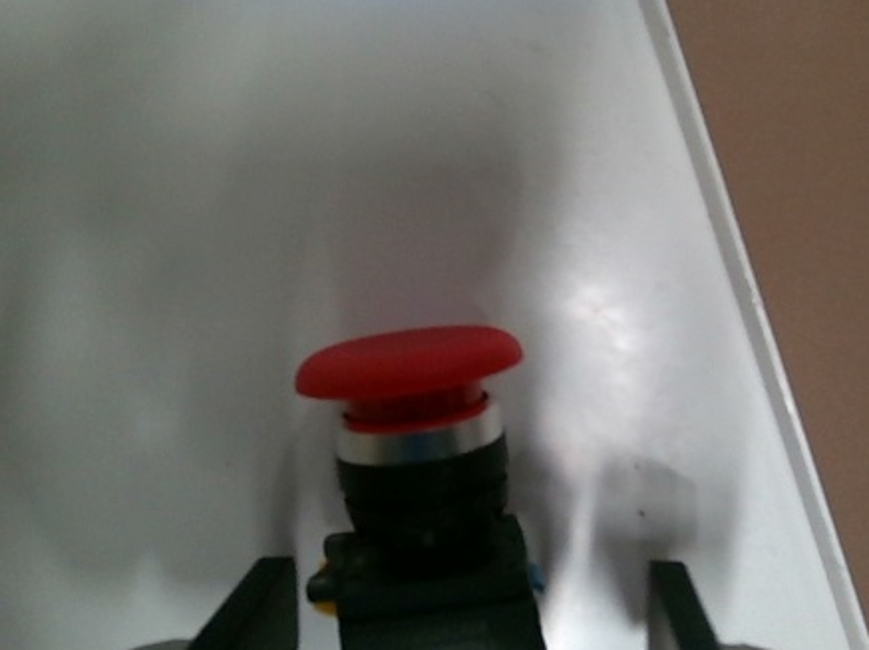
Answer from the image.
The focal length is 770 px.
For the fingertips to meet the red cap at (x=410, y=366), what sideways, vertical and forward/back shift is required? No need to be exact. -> The red cap at (x=410, y=366) is 1 cm left, 6 cm up and 4 cm back.
